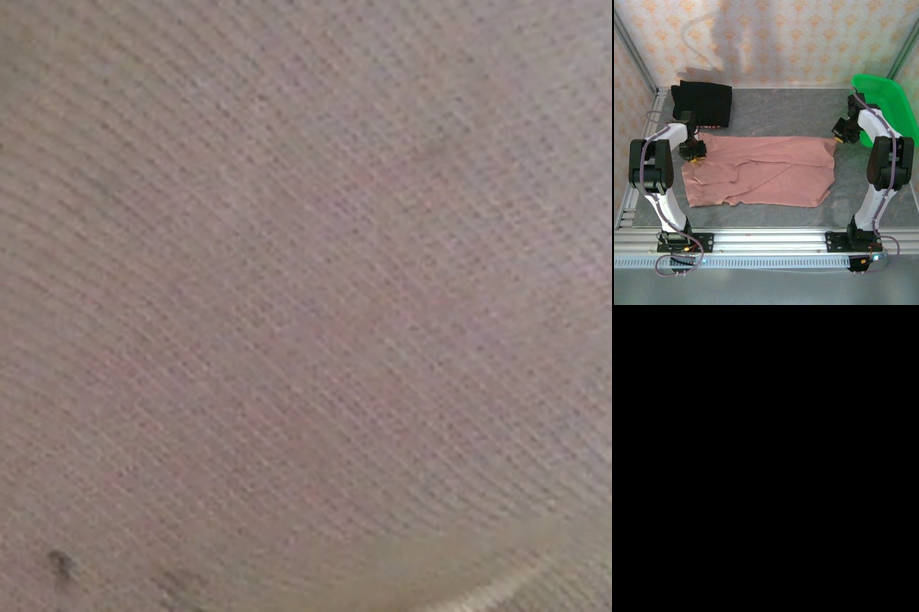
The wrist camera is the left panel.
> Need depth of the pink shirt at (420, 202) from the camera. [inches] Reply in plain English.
From the viewpoint of this photo, the pink shirt at (420, 202) is 3.0 inches away.
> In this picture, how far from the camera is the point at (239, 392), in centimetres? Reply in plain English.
From where the picture was taken, the point at (239, 392) is about 7.7 centimetres away.
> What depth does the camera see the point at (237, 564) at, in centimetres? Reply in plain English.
In this image, the depth of the point at (237, 564) is roughly 8.1 centimetres.
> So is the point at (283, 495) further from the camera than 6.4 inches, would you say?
No.
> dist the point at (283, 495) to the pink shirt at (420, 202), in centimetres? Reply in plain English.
The pink shirt at (420, 202) lies at a distance from the point at (283, 495) of about 2.2 centimetres.
